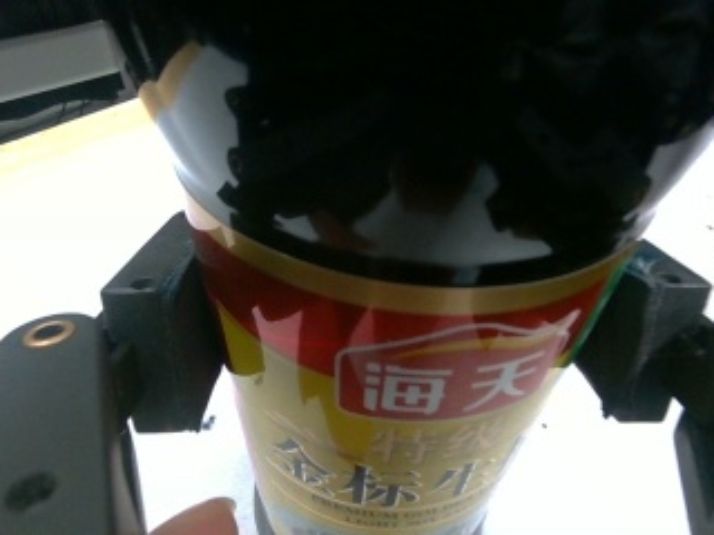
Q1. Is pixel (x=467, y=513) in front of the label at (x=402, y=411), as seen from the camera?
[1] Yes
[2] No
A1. 2

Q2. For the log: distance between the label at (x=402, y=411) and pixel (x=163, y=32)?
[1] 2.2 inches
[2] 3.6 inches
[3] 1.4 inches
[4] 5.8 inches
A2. 1

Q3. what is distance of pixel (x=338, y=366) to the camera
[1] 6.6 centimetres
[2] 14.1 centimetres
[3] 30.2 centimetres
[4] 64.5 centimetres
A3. 1

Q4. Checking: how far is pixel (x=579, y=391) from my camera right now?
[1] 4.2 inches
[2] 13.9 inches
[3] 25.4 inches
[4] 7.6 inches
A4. 4

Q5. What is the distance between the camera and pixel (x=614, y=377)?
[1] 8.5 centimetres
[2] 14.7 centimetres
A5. 1

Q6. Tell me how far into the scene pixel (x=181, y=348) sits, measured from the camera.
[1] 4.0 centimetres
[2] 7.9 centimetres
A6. 2

